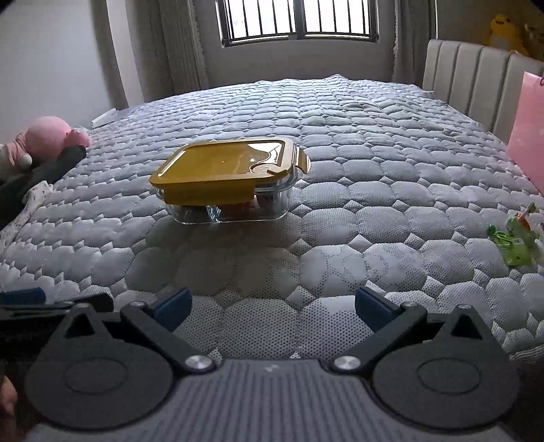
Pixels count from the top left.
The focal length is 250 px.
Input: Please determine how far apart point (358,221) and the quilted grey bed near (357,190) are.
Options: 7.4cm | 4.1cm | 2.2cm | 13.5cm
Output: 7.4cm
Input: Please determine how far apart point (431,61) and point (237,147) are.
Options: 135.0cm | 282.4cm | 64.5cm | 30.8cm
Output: 135.0cm
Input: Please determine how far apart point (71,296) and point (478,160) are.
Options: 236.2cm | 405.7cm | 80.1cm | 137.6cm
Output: 80.1cm
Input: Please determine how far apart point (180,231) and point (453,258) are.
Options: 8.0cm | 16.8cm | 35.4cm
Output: 35.4cm
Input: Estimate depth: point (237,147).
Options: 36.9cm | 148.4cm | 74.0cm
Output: 36.9cm
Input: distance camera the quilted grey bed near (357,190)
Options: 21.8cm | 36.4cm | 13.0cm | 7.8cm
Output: 36.4cm
